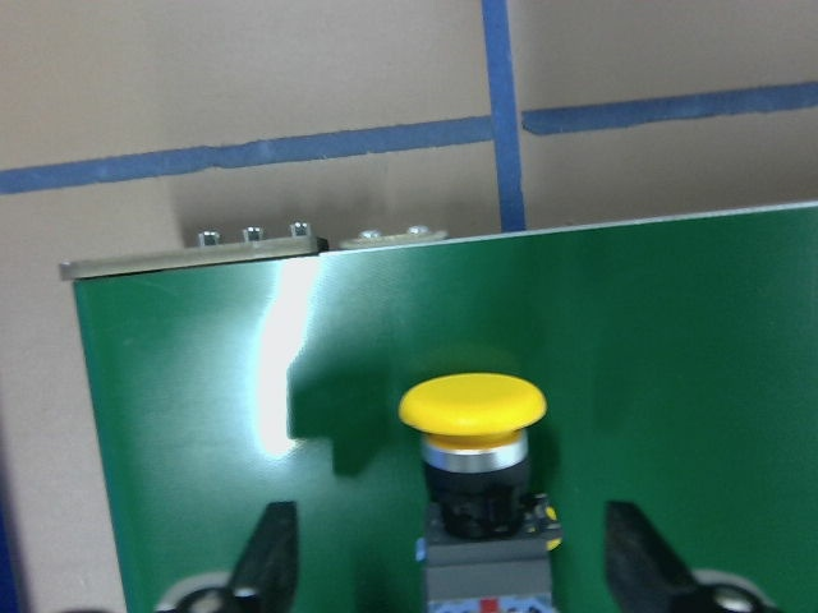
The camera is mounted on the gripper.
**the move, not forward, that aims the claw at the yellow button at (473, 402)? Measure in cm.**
right: 0.5 centimetres, up: 3.0 centimetres

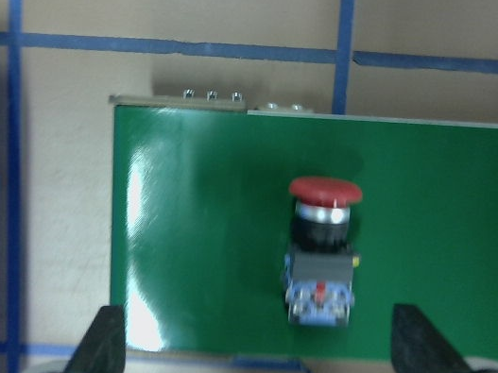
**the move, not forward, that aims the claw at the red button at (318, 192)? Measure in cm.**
right: 3.7 centimetres, up: 2.8 centimetres

